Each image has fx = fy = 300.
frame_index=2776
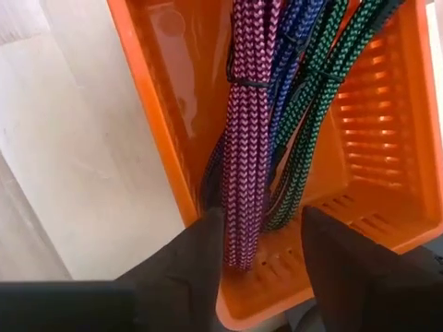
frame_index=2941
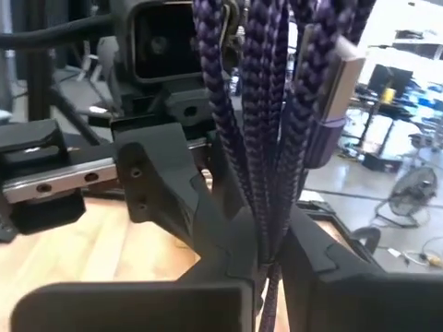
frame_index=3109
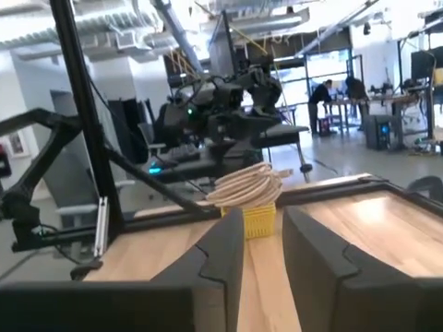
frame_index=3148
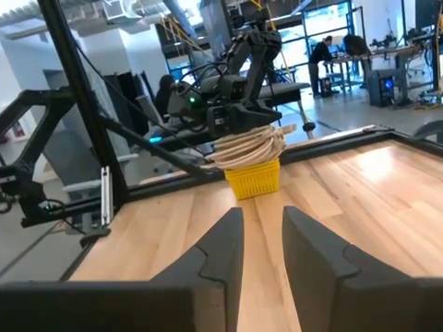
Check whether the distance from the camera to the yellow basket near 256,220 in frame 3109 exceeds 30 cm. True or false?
True.
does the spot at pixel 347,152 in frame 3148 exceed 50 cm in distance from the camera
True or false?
True.
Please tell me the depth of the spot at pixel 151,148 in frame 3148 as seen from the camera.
Approximately 77.4 cm.
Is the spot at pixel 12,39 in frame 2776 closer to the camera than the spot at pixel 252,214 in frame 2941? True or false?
False.
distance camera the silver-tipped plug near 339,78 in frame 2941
Approximately 6.3 cm.
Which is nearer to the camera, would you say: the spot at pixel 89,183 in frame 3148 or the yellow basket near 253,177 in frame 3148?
The yellow basket near 253,177 in frame 3148.
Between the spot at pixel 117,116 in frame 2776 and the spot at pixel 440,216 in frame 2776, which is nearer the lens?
The spot at pixel 440,216 in frame 2776.
